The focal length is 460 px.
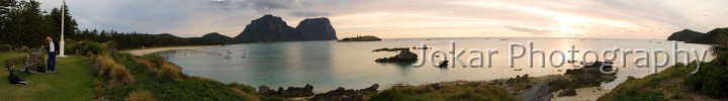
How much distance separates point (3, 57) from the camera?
27078 millimetres

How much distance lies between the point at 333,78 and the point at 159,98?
40246 mm

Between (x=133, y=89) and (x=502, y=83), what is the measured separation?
1449 inches

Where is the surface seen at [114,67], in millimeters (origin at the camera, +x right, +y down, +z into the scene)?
(-10573, 708, 19422)

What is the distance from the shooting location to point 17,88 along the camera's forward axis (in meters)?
14.8

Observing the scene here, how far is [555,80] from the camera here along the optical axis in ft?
156

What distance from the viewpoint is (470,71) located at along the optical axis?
68562 millimetres

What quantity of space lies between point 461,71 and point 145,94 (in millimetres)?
58735

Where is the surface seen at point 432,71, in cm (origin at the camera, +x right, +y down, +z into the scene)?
(1021, 310, 6850)

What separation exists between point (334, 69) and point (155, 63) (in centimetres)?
4044

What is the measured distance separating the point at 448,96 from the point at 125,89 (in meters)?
14.5

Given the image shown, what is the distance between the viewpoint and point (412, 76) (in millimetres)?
60031

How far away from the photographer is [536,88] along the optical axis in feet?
96.7

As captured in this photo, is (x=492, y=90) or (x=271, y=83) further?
(x=271, y=83)

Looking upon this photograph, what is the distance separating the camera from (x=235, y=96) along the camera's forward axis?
1995 centimetres

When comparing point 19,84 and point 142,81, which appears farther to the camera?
point 142,81

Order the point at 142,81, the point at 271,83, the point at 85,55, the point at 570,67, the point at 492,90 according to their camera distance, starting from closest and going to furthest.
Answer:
the point at 142,81, the point at 492,90, the point at 85,55, the point at 271,83, the point at 570,67

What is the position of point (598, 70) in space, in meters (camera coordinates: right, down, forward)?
(30.56, 2.57, 59.78)

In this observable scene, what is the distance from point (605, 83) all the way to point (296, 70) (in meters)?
41.1

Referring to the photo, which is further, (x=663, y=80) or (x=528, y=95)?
(x=528, y=95)

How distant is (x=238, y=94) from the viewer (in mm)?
20891

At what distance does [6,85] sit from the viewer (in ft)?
49.9

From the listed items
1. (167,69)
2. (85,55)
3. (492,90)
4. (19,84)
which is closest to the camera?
(19,84)
